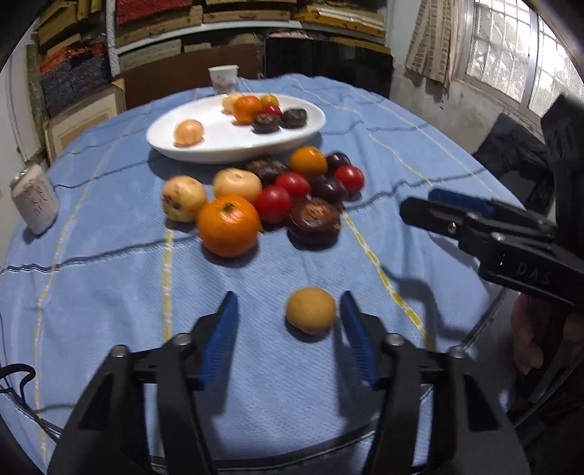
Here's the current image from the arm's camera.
the camera and the blue cloth at column 110, row 292 less than 10 inches apart? Yes or no?
yes

the camera and the spot at column 182, row 99 less than 40 inches apart? Yes or no?
yes

the camera and the spot at column 282, row 174 less than 20 inches apart? Yes or no?
yes

the camera and the spot at column 246, row 224 less than 10 inches apart? Yes or no?
yes

the camera and the spot at column 256, row 345 less than 10 inches apart? Yes or no?
yes

